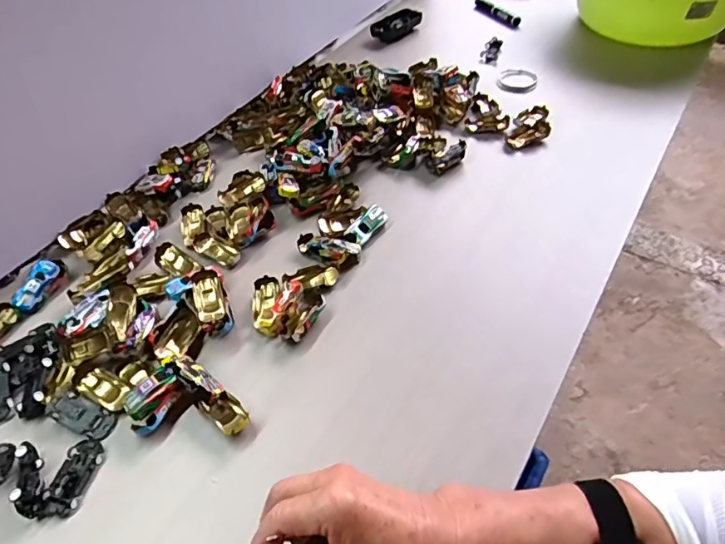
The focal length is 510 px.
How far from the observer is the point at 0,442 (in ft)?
1.517

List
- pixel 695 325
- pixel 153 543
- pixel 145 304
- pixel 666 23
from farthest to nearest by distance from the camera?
pixel 695 325 > pixel 666 23 > pixel 145 304 > pixel 153 543

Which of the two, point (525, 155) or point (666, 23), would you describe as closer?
point (525, 155)

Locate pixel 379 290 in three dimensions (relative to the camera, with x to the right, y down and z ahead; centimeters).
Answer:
(1.9, 2.1, 58.1)

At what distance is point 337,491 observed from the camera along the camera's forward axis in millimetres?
307

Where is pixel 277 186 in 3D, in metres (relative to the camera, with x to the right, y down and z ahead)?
(-0.111, -0.110, 0.660)

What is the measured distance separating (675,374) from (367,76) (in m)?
1.072

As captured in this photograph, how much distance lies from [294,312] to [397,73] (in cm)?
48.8

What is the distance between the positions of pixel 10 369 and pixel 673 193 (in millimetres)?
1871

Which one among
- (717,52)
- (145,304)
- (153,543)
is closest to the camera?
(153,543)

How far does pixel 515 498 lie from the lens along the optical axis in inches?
13.17

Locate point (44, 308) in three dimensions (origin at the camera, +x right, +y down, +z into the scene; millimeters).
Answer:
(-359, 41, 564)

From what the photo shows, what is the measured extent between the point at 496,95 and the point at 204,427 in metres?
0.669

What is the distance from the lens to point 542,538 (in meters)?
0.308

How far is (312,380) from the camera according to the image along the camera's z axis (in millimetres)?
498

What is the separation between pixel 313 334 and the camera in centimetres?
53.2

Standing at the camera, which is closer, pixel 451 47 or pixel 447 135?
pixel 447 135

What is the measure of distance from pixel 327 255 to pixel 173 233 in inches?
8.25

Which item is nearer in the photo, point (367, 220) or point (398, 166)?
point (367, 220)

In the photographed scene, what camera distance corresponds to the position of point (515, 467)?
437 mm

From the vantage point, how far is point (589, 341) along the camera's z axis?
1355 millimetres

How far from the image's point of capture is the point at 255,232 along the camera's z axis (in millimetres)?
610

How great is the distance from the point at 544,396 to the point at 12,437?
1.630 ft
